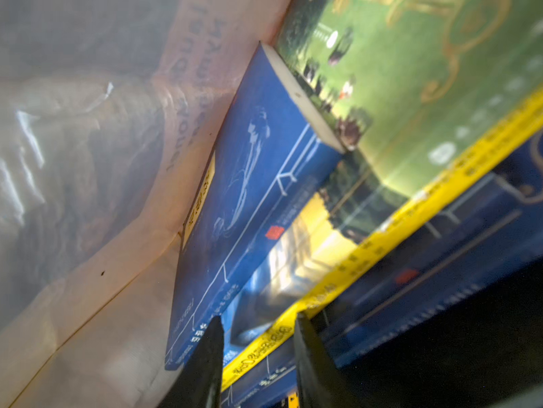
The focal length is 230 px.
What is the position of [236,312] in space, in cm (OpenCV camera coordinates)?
(-1.7, 4.9, 11.0)

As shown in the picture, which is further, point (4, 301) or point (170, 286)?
point (170, 286)

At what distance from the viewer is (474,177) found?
61 mm

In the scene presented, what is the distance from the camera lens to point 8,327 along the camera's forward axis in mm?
93

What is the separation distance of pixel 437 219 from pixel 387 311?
3.5 centimetres

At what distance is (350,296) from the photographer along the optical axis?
0.089 metres

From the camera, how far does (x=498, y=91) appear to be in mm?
49

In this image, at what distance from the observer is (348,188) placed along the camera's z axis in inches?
2.77

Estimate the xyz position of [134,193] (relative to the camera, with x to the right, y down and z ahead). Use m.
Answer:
(-0.080, -0.006, 0.126)

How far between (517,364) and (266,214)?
8.0cm

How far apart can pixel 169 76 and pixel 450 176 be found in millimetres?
120

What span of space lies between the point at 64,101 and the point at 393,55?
0.107 m

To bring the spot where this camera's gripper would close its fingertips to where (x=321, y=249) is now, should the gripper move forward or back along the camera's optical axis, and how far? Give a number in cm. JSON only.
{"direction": "back", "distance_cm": 2.1}

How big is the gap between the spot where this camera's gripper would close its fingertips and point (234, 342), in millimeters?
21

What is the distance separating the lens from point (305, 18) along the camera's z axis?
109 mm

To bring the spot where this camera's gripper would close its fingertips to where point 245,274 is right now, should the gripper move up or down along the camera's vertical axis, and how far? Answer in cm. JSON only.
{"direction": "up", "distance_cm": 1.9}

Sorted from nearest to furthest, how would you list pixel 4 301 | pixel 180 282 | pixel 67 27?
pixel 67 27 → pixel 4 301 → pixel 180 282

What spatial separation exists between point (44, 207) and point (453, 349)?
153 mm

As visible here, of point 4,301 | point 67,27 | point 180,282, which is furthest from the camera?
point 180,282

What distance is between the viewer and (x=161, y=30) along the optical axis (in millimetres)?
90

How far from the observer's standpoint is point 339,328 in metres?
0.093

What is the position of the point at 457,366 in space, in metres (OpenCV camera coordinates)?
(0.058, 0.048, 0.077)

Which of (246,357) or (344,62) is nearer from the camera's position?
(344,62)

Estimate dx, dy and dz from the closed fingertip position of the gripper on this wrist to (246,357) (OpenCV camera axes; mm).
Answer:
(-6, 21, 16)

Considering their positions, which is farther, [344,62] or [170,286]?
[170,286]

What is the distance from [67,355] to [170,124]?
0.158 m

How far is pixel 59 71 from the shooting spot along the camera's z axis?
0.234ft
